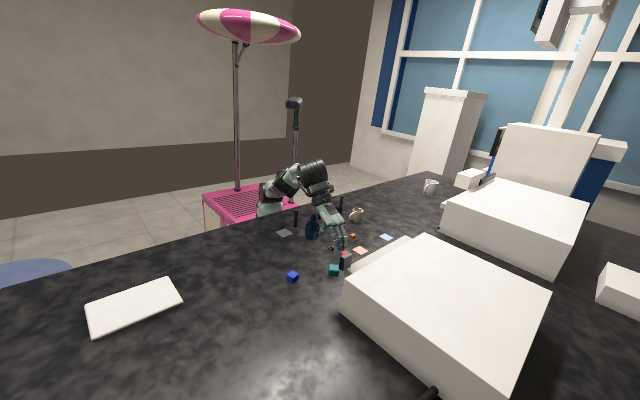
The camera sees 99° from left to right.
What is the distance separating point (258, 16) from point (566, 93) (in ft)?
8.11

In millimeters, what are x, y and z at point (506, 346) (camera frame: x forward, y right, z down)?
(654, 443, 348)

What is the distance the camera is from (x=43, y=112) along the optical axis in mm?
4157

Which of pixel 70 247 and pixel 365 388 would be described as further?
pixel 70 247

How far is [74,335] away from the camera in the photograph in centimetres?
70.4

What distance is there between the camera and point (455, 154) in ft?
10.95

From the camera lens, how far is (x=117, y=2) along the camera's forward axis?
4.28m

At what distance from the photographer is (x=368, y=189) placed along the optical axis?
1935 mm

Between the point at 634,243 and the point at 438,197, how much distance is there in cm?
106.3

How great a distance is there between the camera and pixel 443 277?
2.874 feet

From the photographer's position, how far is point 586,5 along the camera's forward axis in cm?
164.1

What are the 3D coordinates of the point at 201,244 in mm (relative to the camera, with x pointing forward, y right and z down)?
(1125, -484, 182)

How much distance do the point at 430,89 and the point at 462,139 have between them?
28.33 inches

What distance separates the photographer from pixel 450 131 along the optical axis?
10.221 ft

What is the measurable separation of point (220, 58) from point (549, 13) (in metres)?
5.48

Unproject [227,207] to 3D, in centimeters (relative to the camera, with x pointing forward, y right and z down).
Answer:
(189.5, -63.7, 5.2)

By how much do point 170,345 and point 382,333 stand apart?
557 mm

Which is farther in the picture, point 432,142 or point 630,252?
point 432,142

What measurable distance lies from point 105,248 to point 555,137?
344.0cm

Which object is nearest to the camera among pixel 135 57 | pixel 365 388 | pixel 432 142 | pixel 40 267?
pixel 365 388

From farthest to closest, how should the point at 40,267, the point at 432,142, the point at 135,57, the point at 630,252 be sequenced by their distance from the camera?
the point at 135,57 → the point at 432,142 → the point at 630,252 → the point at 40,267

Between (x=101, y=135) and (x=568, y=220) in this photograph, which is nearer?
(x=568, y=220)

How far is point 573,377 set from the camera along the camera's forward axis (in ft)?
2.44
